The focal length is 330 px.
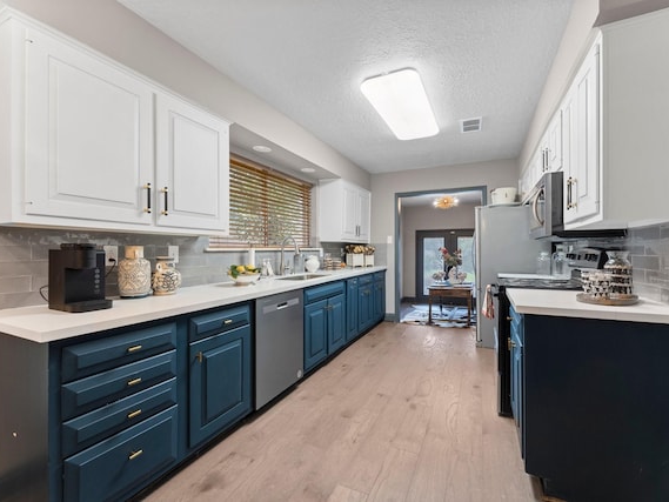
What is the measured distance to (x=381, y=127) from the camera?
11.3 ft

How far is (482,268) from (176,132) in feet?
11.0

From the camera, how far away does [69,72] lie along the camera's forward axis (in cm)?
151

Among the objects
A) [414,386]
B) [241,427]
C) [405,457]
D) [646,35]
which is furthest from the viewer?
[414,386]

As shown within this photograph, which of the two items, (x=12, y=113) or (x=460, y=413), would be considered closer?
(x=12, y=113)

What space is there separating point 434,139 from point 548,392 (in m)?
3.01

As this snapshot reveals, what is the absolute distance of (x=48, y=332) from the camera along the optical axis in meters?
1.15

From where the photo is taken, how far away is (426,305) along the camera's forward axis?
6.93 m

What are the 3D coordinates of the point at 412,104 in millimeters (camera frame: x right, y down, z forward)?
(662, -1247, 2766)

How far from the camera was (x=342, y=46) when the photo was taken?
209cm

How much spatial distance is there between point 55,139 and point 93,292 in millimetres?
700

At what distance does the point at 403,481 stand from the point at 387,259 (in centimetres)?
384

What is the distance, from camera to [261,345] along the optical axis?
7.32ft

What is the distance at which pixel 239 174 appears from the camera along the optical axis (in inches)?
124

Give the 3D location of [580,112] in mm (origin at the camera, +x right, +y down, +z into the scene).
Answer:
(1275, -719, 1671)

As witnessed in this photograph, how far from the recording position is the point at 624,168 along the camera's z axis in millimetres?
1367

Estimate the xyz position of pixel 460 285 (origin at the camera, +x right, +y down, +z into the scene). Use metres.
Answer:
(2.04, 0.55, 5.26)

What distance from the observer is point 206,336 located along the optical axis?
180 centimetres

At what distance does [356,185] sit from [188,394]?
372 cm

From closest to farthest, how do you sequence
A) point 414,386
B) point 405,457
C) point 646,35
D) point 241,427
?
point 646,35 → point 405,457 → point 241,427 → point 414,386

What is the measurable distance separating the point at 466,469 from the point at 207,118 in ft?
8.55

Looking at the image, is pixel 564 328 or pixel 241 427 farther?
pixel 241 427

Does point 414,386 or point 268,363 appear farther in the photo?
point 414,386
